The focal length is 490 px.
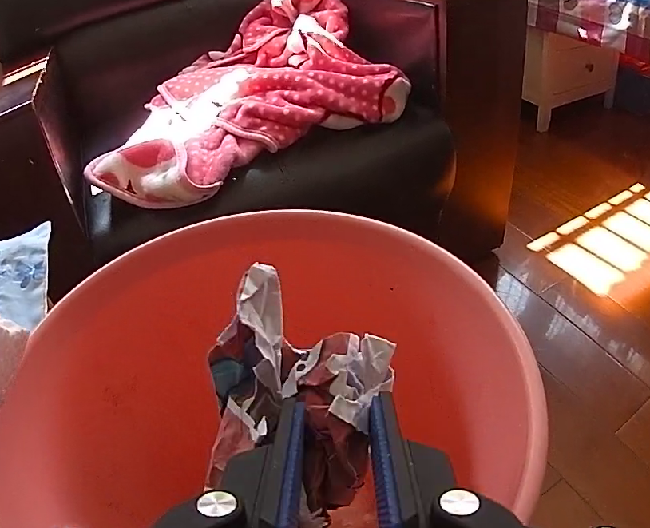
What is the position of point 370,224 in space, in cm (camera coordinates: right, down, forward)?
(2.2, -1.9, 23.6)

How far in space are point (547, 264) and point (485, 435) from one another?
2.830 feet

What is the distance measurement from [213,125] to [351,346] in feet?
2.03

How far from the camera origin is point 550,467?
2.023ft

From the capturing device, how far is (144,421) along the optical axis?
248 millimetres

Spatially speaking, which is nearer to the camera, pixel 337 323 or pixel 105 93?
pixel 337 323

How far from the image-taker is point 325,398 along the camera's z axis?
12.3cm

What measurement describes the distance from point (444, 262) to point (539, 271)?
2.700 ft

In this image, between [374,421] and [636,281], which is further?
[636,281]

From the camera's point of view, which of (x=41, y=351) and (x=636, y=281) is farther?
(x=636, y=281)

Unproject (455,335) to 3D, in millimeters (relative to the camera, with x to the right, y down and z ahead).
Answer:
(59, 32, 216)

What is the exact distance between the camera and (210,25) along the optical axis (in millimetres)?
917

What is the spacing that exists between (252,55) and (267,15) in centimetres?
10.7

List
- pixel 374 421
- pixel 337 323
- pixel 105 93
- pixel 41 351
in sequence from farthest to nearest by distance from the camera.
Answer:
1. pixel 105 93
2. pixel 337 323
3. pixel 41 351
4. pixel 374 421

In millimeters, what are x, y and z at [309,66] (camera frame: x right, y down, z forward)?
(-26, -322, 758)

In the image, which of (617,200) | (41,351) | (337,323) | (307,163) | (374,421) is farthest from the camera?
(617,200)

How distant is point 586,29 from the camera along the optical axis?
1.08 metres

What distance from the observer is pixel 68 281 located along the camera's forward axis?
0.57 meters

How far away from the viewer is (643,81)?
1.46 meters

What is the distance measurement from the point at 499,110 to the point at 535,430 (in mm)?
740

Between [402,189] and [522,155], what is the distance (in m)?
0.78

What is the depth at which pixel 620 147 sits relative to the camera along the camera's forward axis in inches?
52.31

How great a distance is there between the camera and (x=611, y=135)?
1.40m
